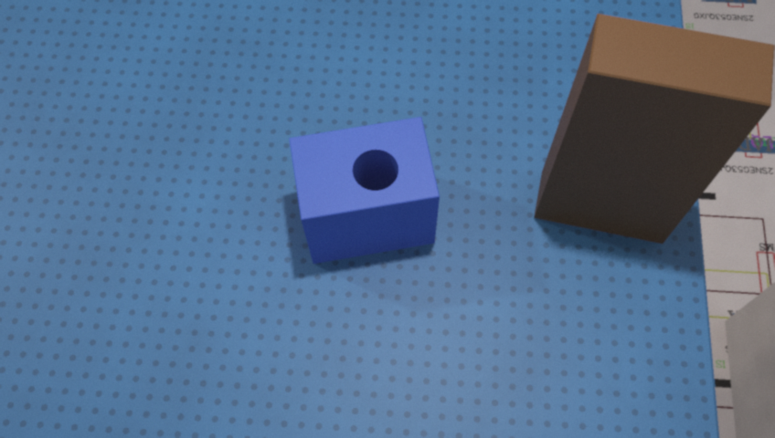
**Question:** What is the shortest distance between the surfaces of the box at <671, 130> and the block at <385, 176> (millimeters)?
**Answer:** Approximately 63 mm

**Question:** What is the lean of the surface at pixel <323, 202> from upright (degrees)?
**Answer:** Approximately 90°

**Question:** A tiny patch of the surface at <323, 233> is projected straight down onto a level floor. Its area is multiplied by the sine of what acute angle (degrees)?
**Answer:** Approximately 0°

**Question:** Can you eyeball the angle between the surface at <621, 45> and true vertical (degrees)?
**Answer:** Approximately 90°

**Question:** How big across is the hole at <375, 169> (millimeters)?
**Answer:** Approximately 25 mm

